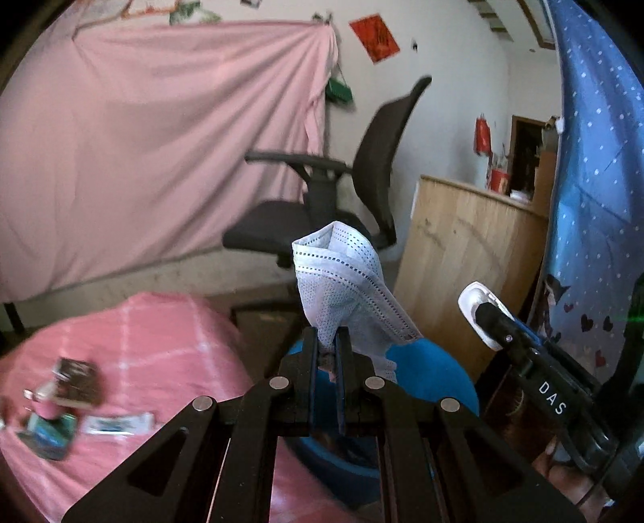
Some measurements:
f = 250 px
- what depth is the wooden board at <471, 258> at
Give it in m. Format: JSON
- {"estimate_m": 0.531}
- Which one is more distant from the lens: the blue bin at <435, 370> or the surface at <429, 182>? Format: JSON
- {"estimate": "surface at <429, 182>"}
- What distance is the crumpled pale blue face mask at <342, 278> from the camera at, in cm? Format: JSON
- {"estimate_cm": 10.5}
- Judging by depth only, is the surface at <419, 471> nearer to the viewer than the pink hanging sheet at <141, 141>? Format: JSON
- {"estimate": true}
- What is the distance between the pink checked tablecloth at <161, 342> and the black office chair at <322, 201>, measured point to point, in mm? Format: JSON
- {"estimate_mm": 392}
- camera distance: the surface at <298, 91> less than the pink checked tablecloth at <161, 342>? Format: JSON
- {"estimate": false}
